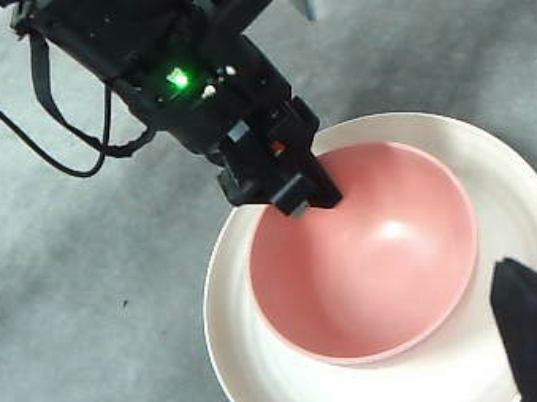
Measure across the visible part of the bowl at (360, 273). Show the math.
Physical span ≈ 11.7 cm
Edges: (282, 334), (450, 171)
Span in the image = √((450 − 282)² + (334 − 171)²) = 234 px
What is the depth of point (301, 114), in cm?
36.2
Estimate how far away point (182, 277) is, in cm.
47.6
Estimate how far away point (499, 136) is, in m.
0.419
